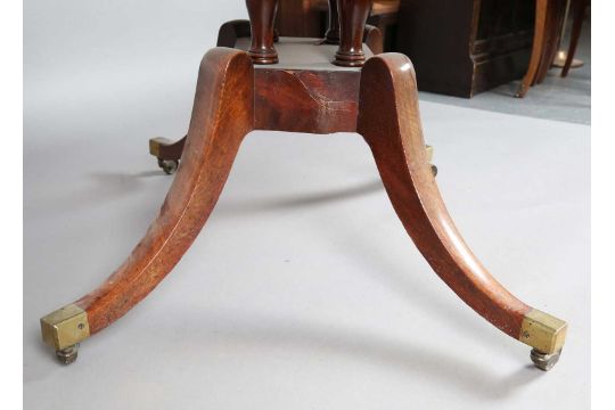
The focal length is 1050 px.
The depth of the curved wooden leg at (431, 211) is 1.52 m.
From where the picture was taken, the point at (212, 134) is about 1.51 m away.
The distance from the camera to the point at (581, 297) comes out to 1.68 m.
